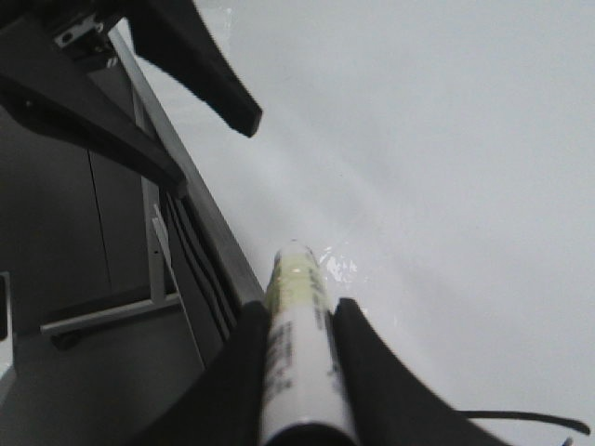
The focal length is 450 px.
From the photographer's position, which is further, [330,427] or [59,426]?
[59,426]

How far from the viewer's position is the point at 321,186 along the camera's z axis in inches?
14.31

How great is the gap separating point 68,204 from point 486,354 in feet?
3.043

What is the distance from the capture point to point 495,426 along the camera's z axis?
234 mm

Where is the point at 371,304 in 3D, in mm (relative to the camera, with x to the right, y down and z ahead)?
(45, 59, 293)

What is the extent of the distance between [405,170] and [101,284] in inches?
40.48

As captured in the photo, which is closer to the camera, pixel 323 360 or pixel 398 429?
pixel 398 429

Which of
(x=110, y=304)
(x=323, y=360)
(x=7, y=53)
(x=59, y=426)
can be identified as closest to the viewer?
(x=323, y=360)

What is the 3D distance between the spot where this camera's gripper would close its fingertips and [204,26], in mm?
115

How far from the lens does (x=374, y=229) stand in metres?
0.319

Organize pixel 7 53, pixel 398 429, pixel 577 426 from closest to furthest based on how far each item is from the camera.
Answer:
pixel 398 429, pixel 7 53, pixel 577 426

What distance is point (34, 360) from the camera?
3.705 ft

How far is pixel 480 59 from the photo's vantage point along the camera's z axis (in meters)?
0.337

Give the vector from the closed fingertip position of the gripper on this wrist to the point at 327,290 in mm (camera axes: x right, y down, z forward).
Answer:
(18, 21, 197)

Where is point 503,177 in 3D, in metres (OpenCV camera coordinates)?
(0.128, -0.023, 0.289)

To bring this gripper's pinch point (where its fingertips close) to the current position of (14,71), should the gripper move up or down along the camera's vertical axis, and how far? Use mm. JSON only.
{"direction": "up", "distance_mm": 73}

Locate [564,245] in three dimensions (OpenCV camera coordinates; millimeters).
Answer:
(146, 18, 254)

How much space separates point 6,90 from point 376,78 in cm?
29.6

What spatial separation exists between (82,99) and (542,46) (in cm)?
30.1

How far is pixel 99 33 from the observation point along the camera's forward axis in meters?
0.191

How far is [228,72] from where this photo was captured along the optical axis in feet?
0.541

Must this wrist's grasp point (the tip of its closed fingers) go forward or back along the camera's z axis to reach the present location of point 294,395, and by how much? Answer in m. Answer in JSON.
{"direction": "back", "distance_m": 0.040}

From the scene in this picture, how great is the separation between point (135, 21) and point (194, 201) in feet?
0.816

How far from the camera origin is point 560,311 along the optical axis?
9.51 inches

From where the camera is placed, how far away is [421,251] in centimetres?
29.4

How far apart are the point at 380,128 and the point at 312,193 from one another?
0.074 metres

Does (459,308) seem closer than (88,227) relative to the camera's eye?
Yes
